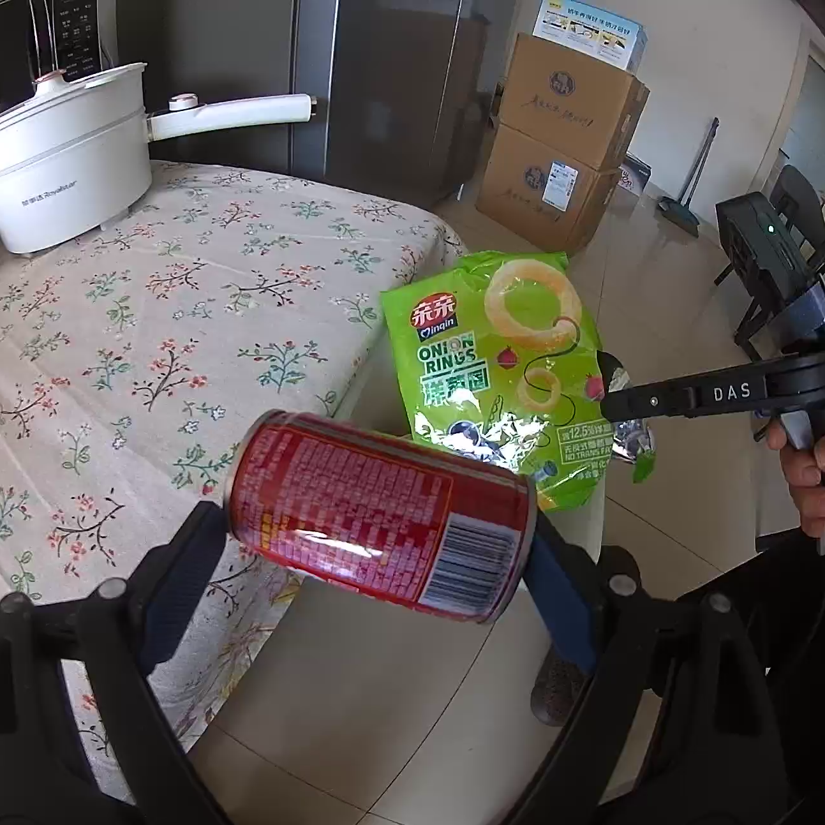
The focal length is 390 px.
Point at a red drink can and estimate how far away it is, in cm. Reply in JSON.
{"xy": [382, 517], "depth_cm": 9.7}
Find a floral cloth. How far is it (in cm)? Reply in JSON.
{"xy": [127, 332], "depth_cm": 25.1}
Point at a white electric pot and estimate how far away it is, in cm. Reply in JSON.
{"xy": [63, 173], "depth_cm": 24.8}
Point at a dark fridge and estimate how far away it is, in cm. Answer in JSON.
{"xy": [382, 96], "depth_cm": 49.5}
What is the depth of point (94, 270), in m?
0.294
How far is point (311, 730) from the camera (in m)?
0.340
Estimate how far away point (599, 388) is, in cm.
21.1
